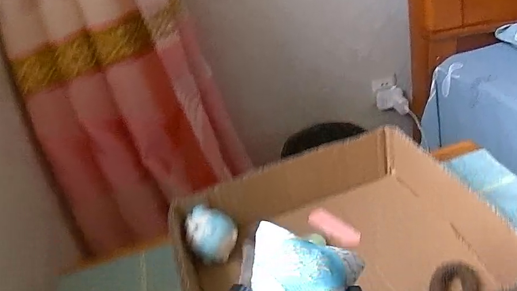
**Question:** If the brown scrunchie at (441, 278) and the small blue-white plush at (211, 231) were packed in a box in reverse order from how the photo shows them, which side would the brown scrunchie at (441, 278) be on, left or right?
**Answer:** left

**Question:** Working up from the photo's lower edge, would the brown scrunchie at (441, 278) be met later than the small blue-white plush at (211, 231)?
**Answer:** no

